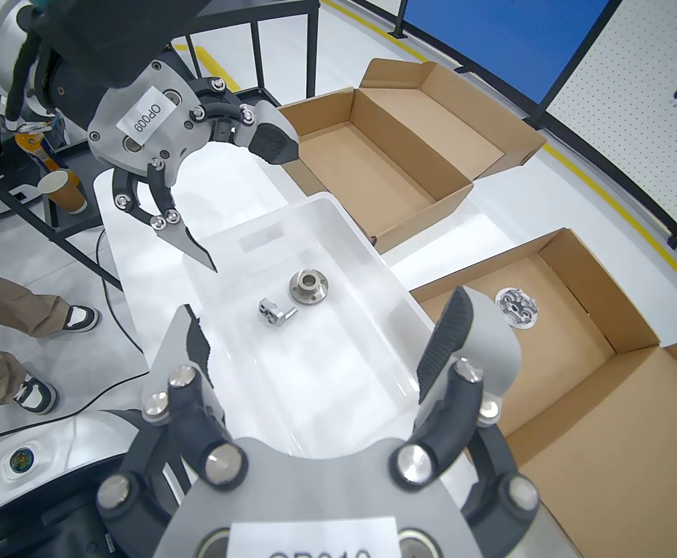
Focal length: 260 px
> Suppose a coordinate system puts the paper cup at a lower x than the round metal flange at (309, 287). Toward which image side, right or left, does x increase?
Right
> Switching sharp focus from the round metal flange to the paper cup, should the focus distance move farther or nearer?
Farther
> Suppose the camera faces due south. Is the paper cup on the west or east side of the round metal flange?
East
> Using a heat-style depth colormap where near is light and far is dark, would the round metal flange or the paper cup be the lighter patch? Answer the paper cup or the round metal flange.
The round metal flange
